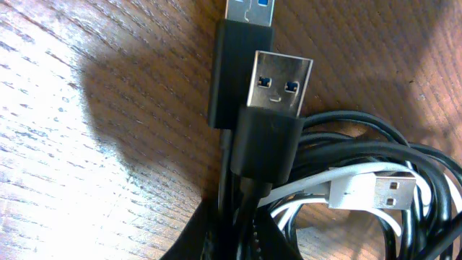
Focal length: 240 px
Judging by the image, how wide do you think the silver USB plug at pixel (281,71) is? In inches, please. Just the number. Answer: 0.5
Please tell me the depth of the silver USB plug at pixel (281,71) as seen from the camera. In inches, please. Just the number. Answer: 2.1
